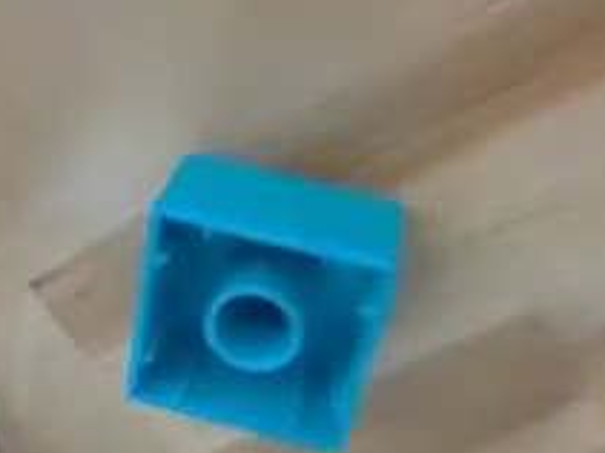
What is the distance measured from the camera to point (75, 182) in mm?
144

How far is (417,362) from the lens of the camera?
0.149 m

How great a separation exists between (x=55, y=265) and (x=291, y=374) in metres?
0.047

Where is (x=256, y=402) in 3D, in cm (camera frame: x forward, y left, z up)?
(13.0, 0.7, -2.5)

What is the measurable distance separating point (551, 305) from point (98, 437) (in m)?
0.083

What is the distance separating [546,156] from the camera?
13.2cm

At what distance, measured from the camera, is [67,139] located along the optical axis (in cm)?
14.0

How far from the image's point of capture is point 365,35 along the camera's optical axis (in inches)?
5.02

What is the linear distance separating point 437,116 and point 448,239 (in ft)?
0.063

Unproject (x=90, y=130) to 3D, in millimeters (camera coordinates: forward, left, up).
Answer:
(139, 32, 14)

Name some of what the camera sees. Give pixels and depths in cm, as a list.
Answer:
- small blue block [265, 299]: 12.5 cm

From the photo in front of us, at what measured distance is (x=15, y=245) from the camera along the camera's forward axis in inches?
5.92

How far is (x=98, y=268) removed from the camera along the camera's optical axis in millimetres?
150

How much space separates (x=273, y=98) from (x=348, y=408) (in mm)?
45

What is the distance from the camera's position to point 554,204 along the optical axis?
5.30 inches
